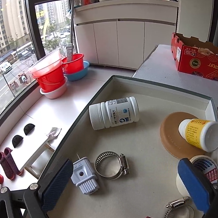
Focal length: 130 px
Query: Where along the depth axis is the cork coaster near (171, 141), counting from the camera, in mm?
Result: I'd estimate 157 mm.
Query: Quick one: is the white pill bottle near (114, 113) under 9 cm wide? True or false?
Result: True.
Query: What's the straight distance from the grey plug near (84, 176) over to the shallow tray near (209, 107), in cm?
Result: Around 23.5 cm, point to point.
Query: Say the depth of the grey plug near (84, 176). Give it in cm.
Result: The camera is 13.0 cm from the grey plug near (84, 176).
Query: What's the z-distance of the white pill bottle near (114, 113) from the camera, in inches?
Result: 6.7 in or so.
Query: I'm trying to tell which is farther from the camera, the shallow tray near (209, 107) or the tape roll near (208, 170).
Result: Probably the shallow tray.
